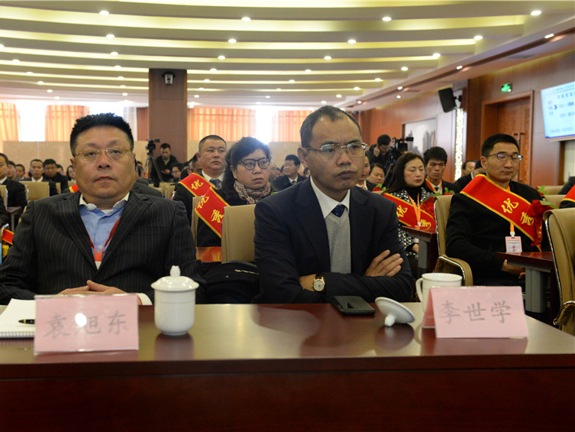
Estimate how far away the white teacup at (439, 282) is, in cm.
164.0
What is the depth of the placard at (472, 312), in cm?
168.0
